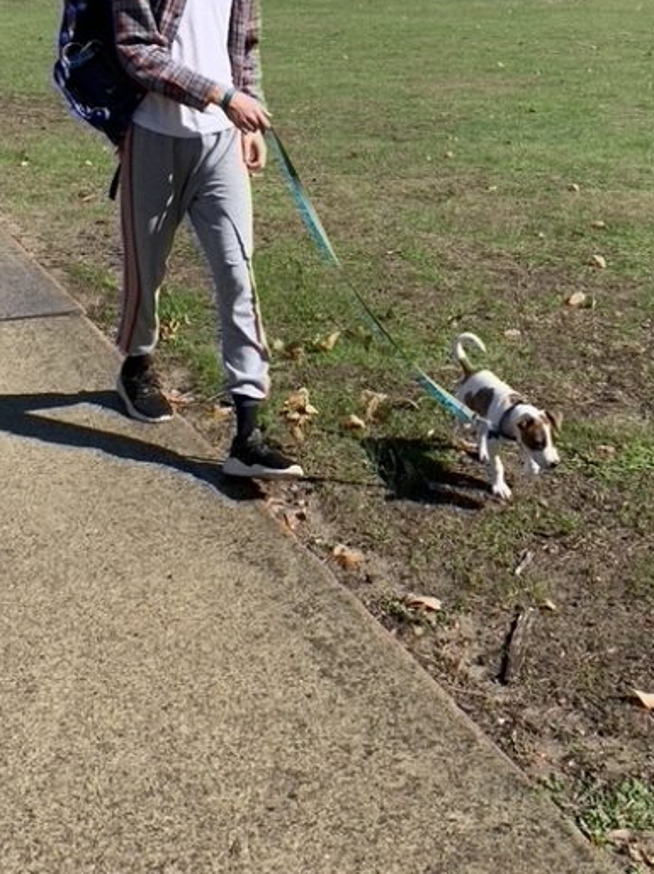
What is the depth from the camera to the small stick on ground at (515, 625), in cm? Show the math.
Edges: (529, 549), (507, 685)
Actual size parallel to the image plane ≈ 33.1 cm
Size in the image = sqrt((529 - 507)^2 + (685 - 549)^2) = 138 px
Focal length ≈ 1300 px
Depth = focal length * actual size / size in the image = 1300 * 33.1 / 138 = 311.8 cm
